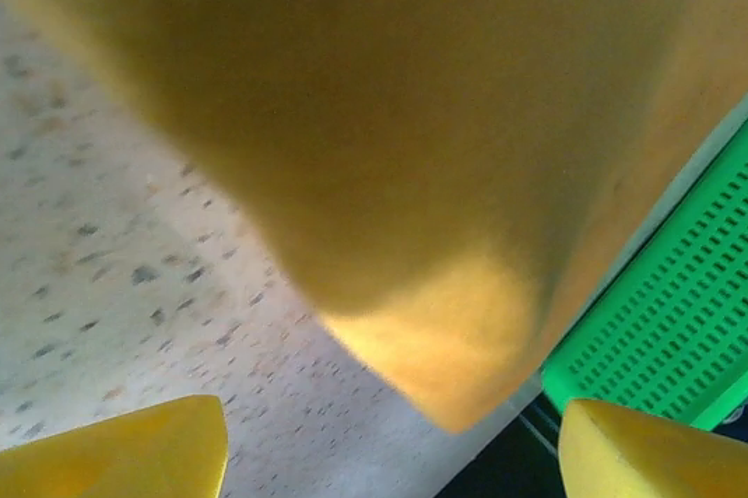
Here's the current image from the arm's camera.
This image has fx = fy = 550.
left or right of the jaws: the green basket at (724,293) right
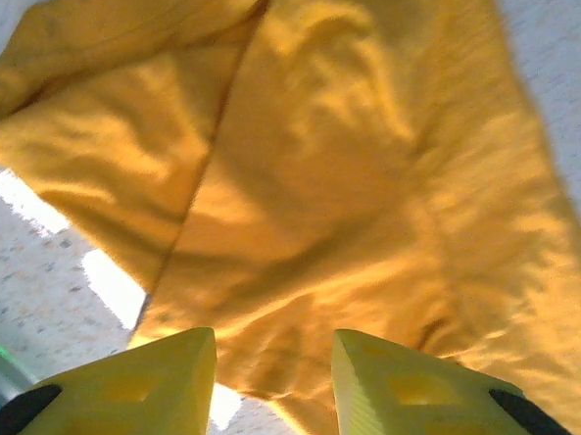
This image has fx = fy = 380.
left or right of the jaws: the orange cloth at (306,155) right
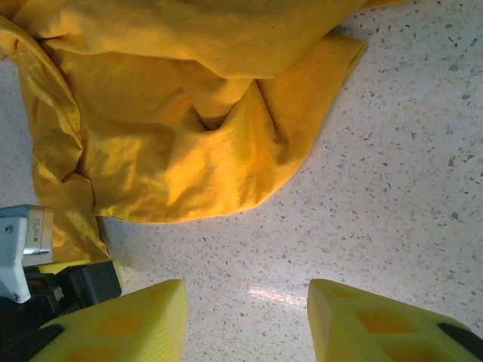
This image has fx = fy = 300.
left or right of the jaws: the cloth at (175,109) left
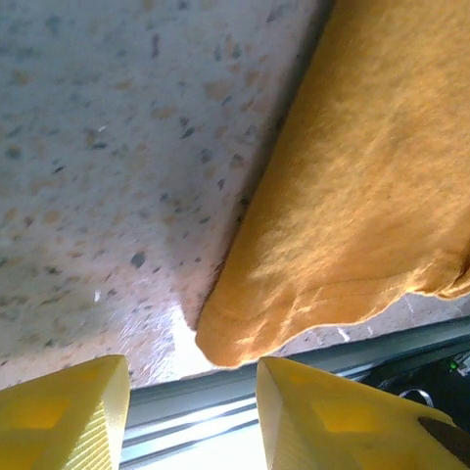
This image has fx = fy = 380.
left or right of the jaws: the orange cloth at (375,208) right
